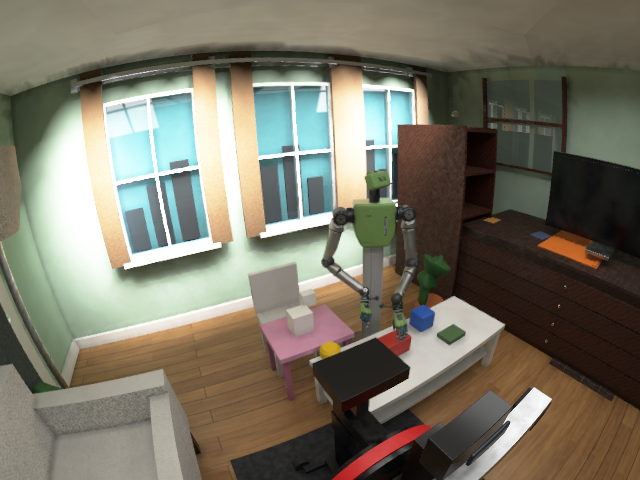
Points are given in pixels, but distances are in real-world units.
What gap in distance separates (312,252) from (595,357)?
3.075 meters

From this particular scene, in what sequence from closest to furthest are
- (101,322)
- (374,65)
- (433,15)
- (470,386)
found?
(433,15)
(470,386)
(101,322)
(374,65)

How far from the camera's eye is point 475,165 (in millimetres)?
2964

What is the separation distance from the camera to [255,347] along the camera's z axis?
8.535 feet

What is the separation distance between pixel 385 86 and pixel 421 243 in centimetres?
185.7

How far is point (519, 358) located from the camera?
2100 millimetres

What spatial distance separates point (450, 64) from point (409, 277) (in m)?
2.895

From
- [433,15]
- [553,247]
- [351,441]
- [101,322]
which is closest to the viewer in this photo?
[351,441]

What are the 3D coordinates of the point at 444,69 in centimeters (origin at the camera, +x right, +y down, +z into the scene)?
(169.2, -231.7, 341.9)

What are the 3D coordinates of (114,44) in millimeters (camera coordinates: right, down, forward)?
(-1461, -1390, 1479)

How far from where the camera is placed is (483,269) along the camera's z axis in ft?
8.611

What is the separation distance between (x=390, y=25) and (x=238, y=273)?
2739 mm

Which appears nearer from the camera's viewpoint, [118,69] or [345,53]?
[118,69]

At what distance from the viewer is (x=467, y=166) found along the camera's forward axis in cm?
298.3

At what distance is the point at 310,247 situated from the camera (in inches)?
134.27

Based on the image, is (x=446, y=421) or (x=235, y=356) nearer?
(x=446, y=421)

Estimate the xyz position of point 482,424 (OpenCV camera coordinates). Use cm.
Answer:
(36.3, 41.2, 51.9)

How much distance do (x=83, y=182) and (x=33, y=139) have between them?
0.692m

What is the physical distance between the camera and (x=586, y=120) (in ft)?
6.904

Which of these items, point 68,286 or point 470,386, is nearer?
point 470,386

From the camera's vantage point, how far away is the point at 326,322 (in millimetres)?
2182

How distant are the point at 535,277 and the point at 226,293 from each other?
3.009 meters

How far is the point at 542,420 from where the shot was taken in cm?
146.7
